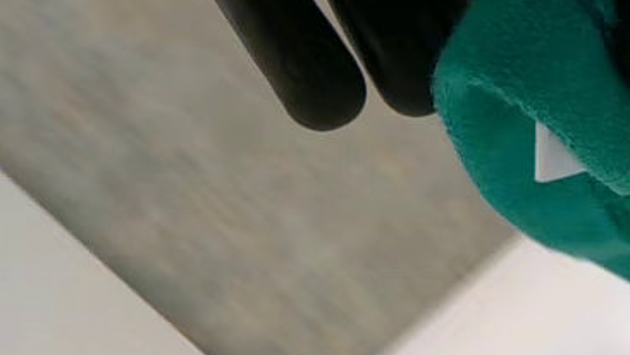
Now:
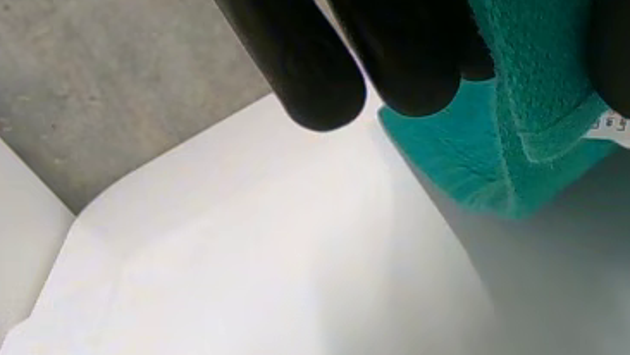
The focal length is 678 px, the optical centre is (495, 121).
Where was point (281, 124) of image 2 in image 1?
[453, 345]
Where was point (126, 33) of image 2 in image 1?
[321, 289]
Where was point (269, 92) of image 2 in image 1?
[433, 310]
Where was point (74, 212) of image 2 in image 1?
out of view
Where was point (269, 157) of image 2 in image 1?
out of view
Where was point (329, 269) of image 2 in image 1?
out of view
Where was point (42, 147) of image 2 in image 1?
out of view
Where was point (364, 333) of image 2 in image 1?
out of view
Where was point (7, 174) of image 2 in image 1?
out of view
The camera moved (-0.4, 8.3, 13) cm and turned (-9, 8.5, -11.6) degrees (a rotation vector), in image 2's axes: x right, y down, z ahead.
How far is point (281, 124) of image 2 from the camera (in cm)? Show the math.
Same point in image 1: (453, 345)
Lens distortion: small
With the camera's turn undone = (453, 345) rotated by (9, -8.5, 11.6) degrees = (321, 214)
Shift in y = 214 - 124 = 90 px
Pixels from centre = 214 - 121 = 93 px
Depth = (focal length · move down - pixels from centre · move ahead) / shift = (678 · 8.3 - 93 · 13) / 90 = (5627.4 - 1209) / 90 = 4418.4 / 90 = 49.1 cm
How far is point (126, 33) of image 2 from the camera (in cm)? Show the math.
Same point in image 1: (321, 289)
Lens distortion: small
With the camera's turn undone = (321, 289) rotated by (9, -8.5, 11.6) degrees = (193, 136)
Shift in y = 136 - 33 = 103 px
Pixels from centre = 136 - 121 = 15 px
Depth = (focal length · move down - pixels from centre · move ahead) / shift = (678 · 8.3 - 15 · 13) / 103 = (5627.4 - 195) / 103 = 5432.4 / 103 = 52.7 cm
